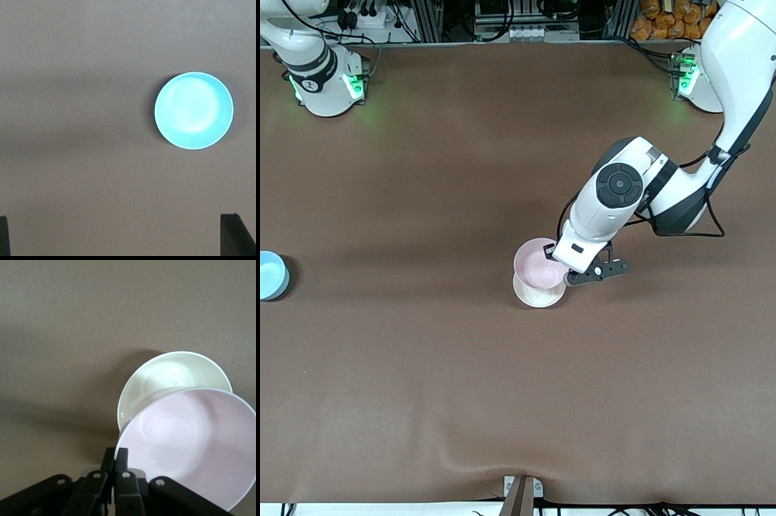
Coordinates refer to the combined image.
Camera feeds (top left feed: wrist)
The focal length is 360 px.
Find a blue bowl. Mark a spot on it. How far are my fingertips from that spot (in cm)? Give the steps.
Where the fingertips would meet: at (115, 221), depth ≈ 16.4 cm
Blue bowl: at (192, 109), depth ≈ 57.9 cm
Forward = object depth - fingertip depth = 57.9 - 16.4 = 41.5 cm
Right of the fingertips ≈ 9.7 cm
Down from the fingertips ≈ -2.9 cm
Distance = √(forward² + right² + down²) = √(41.5² + 9.7² + (-2.9)²) = 42.7 cm
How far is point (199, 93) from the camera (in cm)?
57.4
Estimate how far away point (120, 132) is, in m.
0.592
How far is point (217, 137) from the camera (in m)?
0.561
